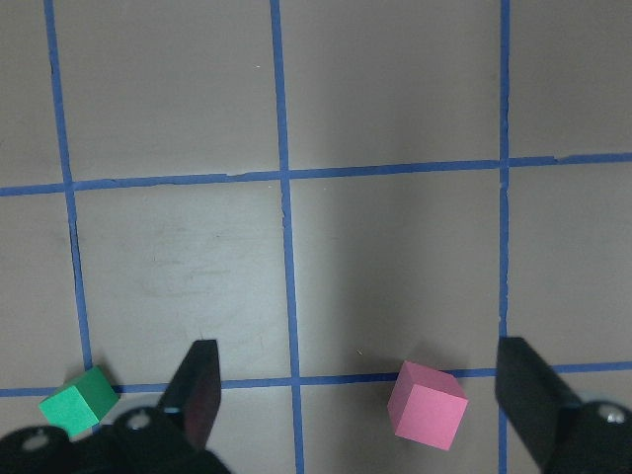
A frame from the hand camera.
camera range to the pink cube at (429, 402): 47.0 cm.
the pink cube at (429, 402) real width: 7.8 cm.
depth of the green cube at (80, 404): 49.3 cm.
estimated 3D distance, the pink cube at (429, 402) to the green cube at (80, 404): 36.8 cm.
